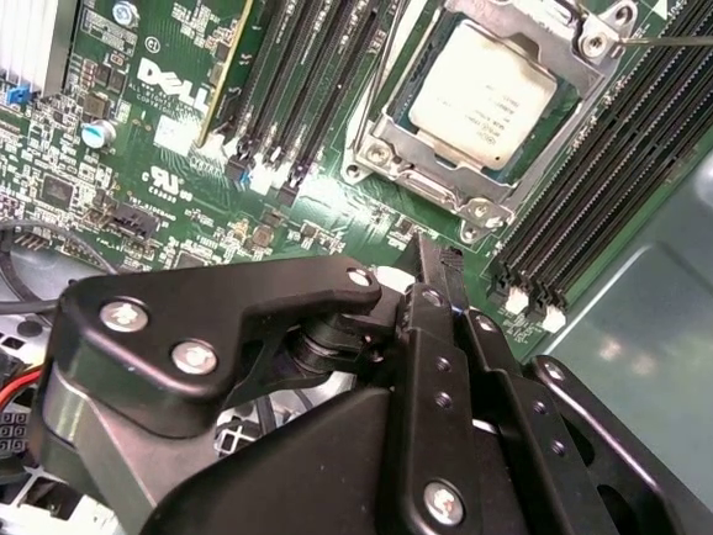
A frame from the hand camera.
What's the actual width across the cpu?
Approximately 42mm

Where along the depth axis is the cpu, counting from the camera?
Approximately 173mm

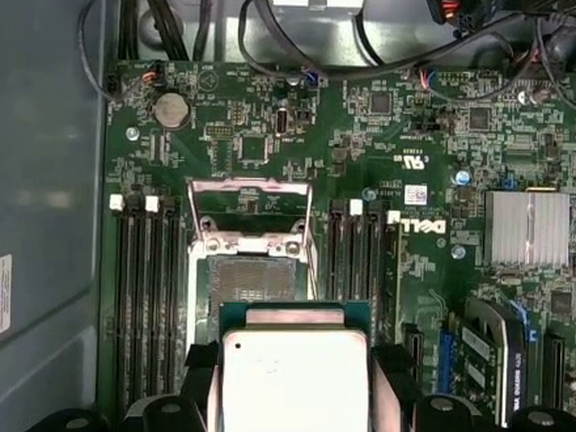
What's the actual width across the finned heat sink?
Approximately 46mm

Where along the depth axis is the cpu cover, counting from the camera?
Approximately 307mm

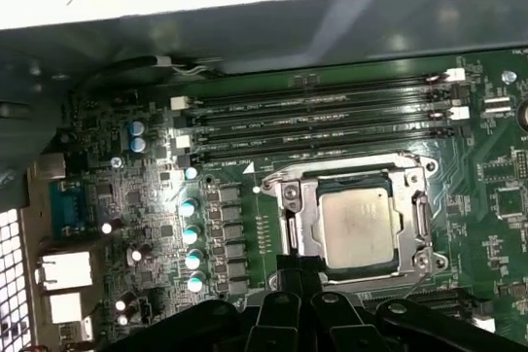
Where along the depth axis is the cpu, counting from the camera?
Approximately 211mm

